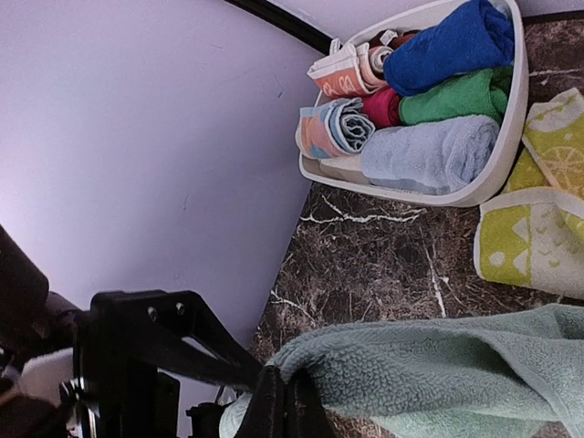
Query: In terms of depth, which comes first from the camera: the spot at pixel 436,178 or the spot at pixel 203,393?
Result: the spot at pixel 436,178
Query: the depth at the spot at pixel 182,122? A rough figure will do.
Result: 0.54 metres
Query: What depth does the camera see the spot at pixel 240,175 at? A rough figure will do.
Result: 0.60 metres
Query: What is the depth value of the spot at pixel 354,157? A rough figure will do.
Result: 0.41 metres
